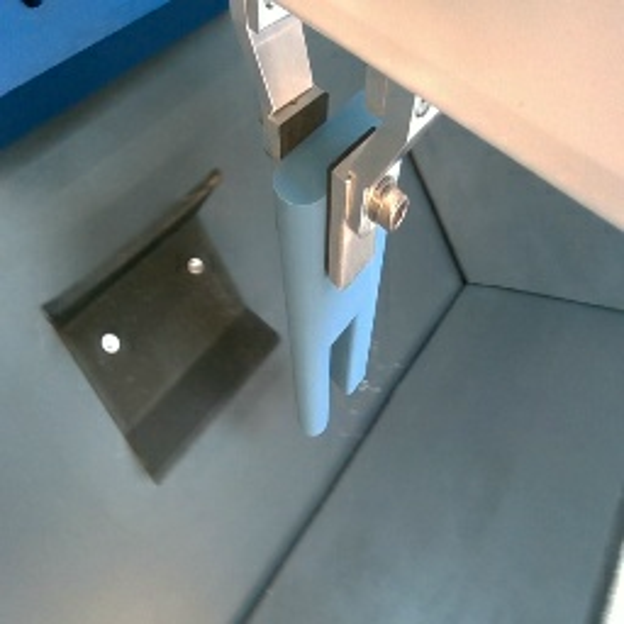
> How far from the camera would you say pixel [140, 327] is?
Somewhere near 28.1 cm.
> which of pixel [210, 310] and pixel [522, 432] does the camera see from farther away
I think pixel [522, 432].
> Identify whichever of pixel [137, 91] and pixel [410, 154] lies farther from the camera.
Pixel [410, 154] is the farther one.
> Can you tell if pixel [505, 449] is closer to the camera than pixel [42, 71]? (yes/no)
no
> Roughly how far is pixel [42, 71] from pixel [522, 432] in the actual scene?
Roughly 44.3 cm.
